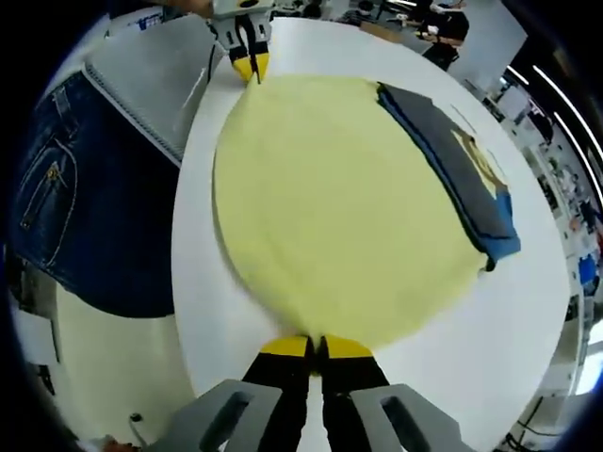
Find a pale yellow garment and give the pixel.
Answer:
[339,207]

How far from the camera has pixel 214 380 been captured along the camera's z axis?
9.4cm

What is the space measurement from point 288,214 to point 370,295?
80 millimetres

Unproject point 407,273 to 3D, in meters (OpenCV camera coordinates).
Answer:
(0.072, 0.024, 0.137)

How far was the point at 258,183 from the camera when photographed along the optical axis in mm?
145

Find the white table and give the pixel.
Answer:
(528, 330)

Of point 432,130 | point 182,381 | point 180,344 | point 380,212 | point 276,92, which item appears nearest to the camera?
point 180,344

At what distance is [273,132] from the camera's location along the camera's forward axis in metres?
0.166

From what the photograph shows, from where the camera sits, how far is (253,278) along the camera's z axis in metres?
0.120

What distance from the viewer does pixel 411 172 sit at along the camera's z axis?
180 mm

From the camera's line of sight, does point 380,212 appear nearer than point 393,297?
No

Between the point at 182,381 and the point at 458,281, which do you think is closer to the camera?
the point at 458,281

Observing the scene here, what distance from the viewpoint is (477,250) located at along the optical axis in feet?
0.527

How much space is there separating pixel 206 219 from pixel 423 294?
0.171m

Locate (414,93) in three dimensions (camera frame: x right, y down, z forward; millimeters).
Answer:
(206, -299, 279)

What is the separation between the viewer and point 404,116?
0.220 metres

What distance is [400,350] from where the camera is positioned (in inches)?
4.71

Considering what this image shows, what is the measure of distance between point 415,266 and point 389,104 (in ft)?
0.785

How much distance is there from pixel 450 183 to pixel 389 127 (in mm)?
101
